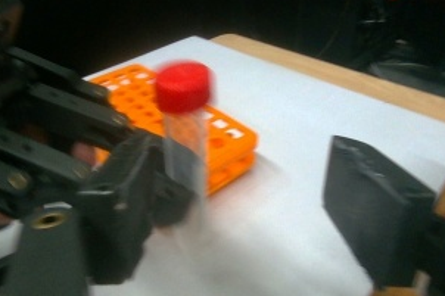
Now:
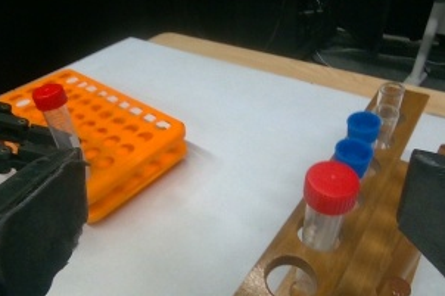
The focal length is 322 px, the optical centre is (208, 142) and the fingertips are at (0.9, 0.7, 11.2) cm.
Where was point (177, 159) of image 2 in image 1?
[245, 169]
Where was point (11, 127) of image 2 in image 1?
[102, 127]
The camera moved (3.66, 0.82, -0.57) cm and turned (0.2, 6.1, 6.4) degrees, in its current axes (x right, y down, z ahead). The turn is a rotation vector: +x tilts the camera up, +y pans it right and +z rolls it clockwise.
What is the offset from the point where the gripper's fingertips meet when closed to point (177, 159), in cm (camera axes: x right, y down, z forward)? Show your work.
In image 1: (245, 169)
Lens distortion: small
Without the rotation = (245, 169) rotated by (-0.2, -6.1, -6.4) degrees = (213, 168)
Disparity in x = 213 - 177 = 36 px
Pixels from centre = 213 - 208 = 5 px
Depth = (focal length × move right - pixels from centre × move ahead) / disparity = (322 × 3.66 - 5 × (-0.57)) / 36 = (1178.52 - (-2.85)) / 36 = 1181.37 / 36 = 32.8 cm
Right of the camera = (x - centre x) × depth / focal length = (177 - 208) × 32.8 / 322 = -3.2 cm
Down from the camera = (y - centre y) × depth / focal length = (159 - 142) × 32.8 / 322 = 1.7 cm
From the fingertips = (right, down, depth) - fingertips = (-3.2, 1.7, 32.8) - (0.9, 0.7, 11.2) = (-4.1, 1.0, 21.6) cm
Between the fingers? no
